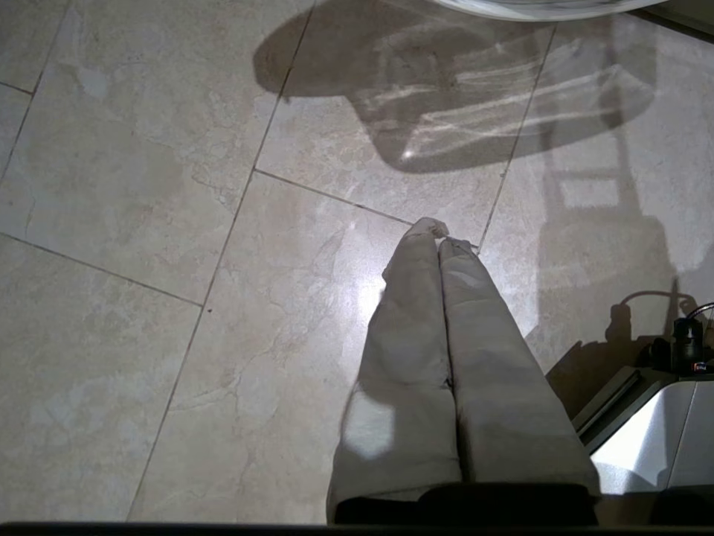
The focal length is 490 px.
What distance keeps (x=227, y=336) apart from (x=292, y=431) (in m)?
0.156

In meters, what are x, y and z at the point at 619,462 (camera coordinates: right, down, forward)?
(0.222, 0.165, 0.391)

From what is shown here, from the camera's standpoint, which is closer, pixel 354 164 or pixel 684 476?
pixel 684 476

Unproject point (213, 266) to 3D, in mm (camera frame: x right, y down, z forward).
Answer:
(-198, -3, 678)

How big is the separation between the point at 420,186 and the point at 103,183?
17.31 inches

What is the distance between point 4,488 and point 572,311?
810 millimetres

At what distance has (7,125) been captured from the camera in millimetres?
708

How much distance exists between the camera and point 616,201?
641 mm

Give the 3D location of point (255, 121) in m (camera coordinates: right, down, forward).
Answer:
(-0.141, -0.204, 0.683)

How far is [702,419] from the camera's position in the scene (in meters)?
0.386

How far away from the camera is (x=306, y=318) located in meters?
0.666

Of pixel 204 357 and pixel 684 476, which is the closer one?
pixel 684 476

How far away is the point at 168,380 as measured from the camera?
0.675 metres

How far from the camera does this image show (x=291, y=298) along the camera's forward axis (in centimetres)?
66.8

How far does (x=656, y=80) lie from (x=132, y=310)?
0.793 meters

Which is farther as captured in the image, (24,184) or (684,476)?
(24,184)

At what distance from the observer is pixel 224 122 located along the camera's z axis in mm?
686

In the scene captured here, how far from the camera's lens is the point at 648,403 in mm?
391

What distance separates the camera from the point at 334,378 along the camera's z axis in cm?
65.9

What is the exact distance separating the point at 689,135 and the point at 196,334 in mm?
735

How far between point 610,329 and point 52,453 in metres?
0.779
